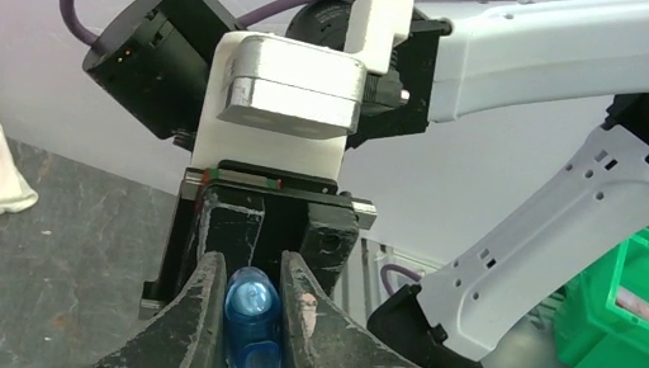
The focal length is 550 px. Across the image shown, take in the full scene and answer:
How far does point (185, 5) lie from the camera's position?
24.4cm

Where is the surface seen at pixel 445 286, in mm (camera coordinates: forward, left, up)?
(442, -93, -80)

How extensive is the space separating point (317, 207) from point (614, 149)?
26.4cm

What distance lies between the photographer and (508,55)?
28.9cm

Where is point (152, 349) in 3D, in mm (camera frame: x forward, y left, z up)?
(80, 26, -25)

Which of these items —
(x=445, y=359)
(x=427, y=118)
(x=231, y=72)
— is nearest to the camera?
(x=231, y=72)

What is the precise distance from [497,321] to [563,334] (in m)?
0.374

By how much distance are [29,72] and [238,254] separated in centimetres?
60.7

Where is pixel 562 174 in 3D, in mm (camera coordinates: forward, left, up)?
(413, -168, 6)

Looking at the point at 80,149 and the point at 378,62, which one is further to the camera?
the point at 80,149

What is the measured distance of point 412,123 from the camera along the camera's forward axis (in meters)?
0.288

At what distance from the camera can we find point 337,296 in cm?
66.9

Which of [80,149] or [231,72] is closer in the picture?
[231,72]

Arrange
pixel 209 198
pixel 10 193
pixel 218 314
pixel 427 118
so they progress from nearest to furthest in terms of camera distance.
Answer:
pixel 218 314 → pixel 209 198 → pixel 427 118 → pixel 10 193

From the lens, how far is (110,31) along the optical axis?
25.1 cm

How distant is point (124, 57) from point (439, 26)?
0.147 meters

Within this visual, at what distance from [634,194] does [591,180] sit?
2.6 cm

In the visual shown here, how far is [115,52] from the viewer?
23.5cm

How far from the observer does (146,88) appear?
0.249 m

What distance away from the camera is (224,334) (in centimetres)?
11.5

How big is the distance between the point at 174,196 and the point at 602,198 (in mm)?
495

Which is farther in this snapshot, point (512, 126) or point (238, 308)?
point (512, 126)

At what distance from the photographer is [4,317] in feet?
1.492
